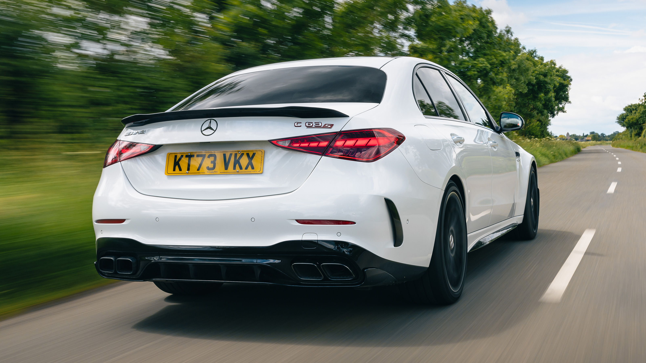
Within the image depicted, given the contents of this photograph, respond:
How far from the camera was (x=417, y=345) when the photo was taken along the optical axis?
3.03m

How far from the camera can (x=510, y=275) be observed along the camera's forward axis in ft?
15.4

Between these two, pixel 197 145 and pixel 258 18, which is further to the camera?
pixel 258 18

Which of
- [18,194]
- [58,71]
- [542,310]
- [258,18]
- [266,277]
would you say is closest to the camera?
[266,277]

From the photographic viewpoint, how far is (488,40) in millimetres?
29578

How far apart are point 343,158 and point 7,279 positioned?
270 centimetres

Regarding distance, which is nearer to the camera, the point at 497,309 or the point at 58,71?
the point at 497,309

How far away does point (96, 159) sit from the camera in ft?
23.9

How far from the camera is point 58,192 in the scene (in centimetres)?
589

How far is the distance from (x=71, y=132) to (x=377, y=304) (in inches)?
199

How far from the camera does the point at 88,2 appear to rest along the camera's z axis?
308 inches

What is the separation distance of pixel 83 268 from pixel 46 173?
7.57 ft

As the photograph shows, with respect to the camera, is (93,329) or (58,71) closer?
(93,329)

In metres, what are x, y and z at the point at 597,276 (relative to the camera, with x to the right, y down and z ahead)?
(2.17, 0.75, 4.62)

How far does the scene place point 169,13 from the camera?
9.05 meters

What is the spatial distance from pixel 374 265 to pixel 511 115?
338cm

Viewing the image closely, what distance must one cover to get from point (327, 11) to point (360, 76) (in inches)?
352

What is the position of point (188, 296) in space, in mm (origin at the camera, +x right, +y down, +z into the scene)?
(-973, 832, 4215)

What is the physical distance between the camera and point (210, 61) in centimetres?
928

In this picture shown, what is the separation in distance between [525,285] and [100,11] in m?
6.62

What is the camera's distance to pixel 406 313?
360 centimetres

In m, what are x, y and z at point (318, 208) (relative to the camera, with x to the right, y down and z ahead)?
(-0.02, 0.14, 2.94)

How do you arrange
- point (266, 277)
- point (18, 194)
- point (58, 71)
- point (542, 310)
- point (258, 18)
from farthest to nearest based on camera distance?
point (258, 18) → point (58, 71) → point (18, 194) → point (542, 310) → point (266, 277)
